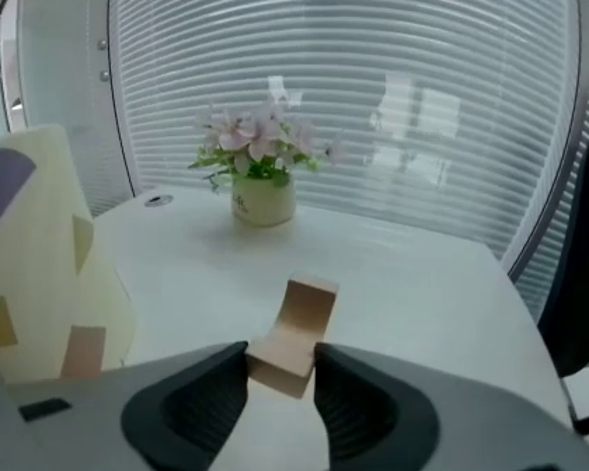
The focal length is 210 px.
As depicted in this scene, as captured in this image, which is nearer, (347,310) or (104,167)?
(347,310)

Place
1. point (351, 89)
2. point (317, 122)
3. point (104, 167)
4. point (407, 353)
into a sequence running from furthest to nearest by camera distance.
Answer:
1. point (104, 167)
2. point (317, 122)
3. point (351, 89)
4. point (407, 353)

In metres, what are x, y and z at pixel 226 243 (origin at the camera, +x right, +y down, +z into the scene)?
(-0.102, 0.011, 0.309)

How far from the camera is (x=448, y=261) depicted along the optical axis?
0.940ft

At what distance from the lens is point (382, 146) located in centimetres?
35.8

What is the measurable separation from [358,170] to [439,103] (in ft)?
0.631

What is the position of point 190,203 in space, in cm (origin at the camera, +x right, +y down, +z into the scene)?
(-22.4, -6.9, 42.6)

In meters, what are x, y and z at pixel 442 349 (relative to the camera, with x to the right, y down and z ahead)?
(0.146, 0.112, 0.168)

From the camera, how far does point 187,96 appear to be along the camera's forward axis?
1.308ft

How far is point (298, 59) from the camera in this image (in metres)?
0.318

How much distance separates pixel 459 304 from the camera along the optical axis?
0.214 m

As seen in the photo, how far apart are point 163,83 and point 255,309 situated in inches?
21.51

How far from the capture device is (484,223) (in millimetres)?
363

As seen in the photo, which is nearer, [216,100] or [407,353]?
[407,353]

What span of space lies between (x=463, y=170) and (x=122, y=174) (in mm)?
882

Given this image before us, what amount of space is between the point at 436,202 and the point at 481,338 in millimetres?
281

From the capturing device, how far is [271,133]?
25.7 centimetres

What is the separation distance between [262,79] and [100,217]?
1.471ft

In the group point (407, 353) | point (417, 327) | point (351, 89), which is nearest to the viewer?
point (407, 353)

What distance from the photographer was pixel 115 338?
135 millimetres

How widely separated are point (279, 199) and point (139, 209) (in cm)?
31.8

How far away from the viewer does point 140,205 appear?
0.417 m

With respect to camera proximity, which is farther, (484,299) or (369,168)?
(369,168)
